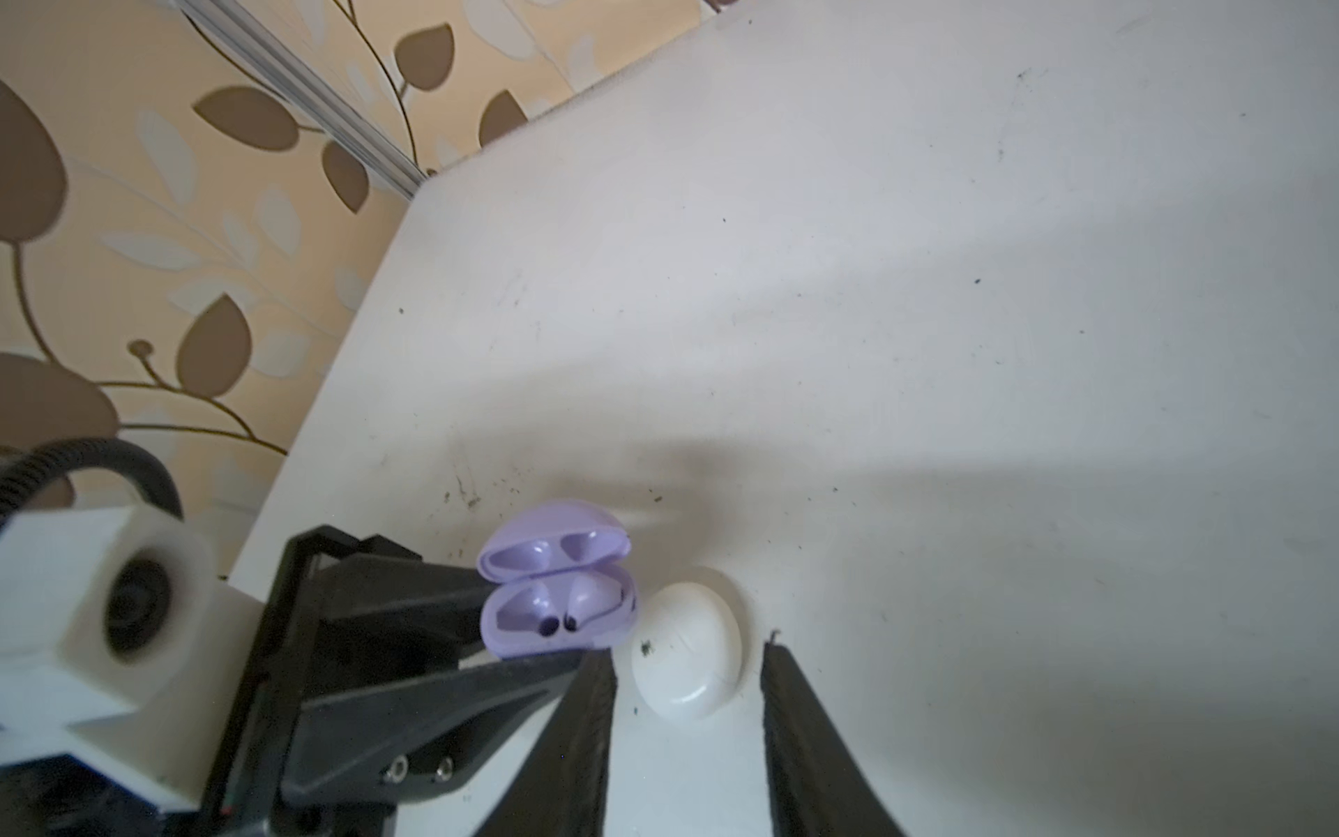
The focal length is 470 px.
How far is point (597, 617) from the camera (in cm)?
15.9
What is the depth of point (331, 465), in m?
0.455
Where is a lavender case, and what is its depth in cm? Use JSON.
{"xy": [565, 600], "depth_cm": 16.1}
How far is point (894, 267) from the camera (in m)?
0.240
